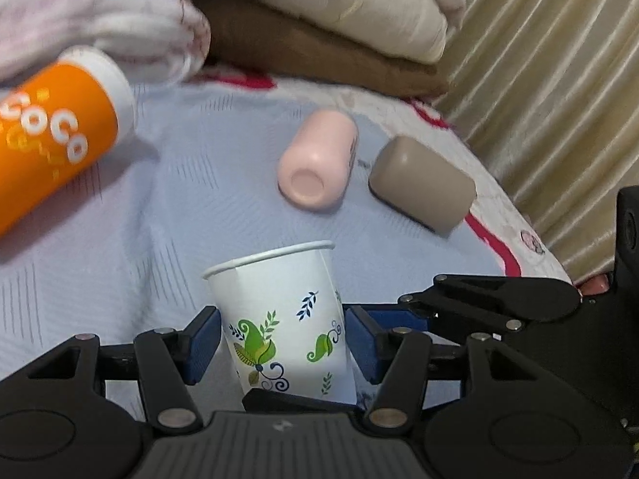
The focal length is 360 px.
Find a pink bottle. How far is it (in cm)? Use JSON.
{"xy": [319, 159], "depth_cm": 28.3}
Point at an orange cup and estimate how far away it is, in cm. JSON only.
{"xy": [30, 159], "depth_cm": 15.8}
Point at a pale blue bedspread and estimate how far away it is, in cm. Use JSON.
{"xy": [179, 202], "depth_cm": 25.7}
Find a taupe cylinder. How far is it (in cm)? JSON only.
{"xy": [423, 183], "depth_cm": 34.9}
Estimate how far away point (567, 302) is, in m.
0.124
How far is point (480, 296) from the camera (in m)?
0.159
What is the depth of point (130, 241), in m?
0.210
